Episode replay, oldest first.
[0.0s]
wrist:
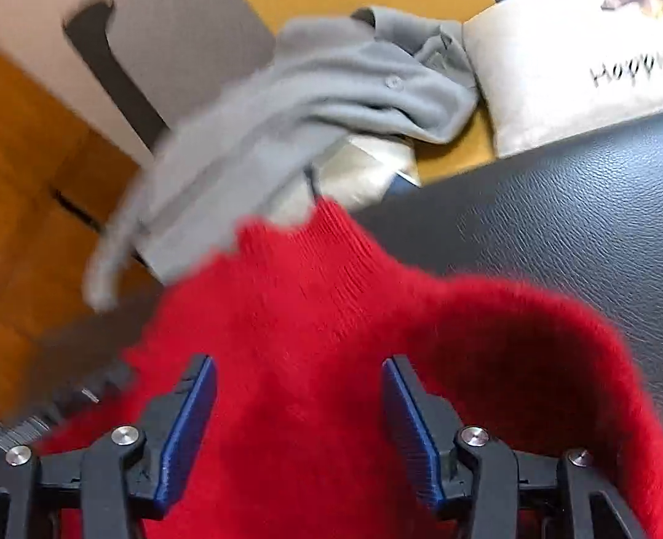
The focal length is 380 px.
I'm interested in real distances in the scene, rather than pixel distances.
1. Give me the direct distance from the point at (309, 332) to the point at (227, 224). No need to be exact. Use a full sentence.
The Euclidean distance from the point at (309, 332) to the point at (227, 224) measures 38 cm.
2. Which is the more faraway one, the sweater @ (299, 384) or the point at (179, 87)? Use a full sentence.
Between the point at (179, 87) and the sweater @ (299, 384), the one that lies farther from the camera is the point at (179, 87).
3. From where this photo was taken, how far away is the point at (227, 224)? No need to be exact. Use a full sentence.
The scene depth at the point at (227, 224) is 51 cm.
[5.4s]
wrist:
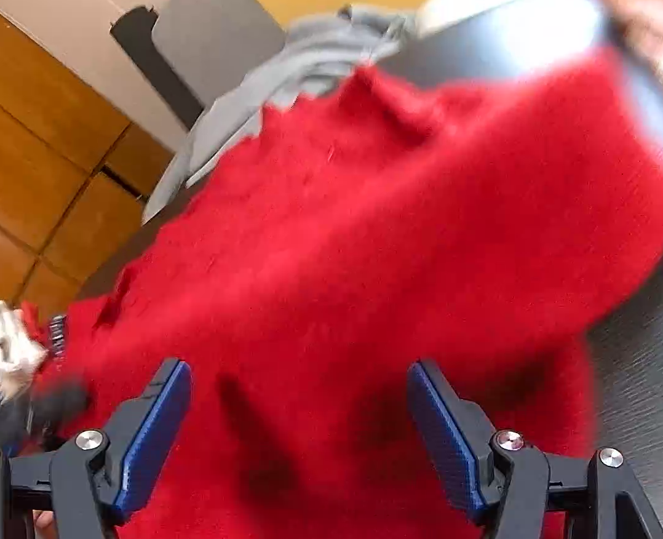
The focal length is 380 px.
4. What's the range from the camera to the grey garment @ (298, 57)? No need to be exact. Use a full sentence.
Looking through the camera, the grey garment @ (298, 57) is about 70 cm away.
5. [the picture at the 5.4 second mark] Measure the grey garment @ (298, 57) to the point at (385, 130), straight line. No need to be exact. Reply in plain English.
Straight-line distance, the grey garment @ (298, 57) to the point at (385, 130): 58 cm.
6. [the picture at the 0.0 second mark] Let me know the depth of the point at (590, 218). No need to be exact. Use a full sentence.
The point at (590, 218) lies at roughly 14 cm from the camera.
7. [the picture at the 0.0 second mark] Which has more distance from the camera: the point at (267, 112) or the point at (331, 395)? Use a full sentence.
Of the point at (331, 395) and the point at (267, 112), the one farther from the camera is the point at (267, 112).
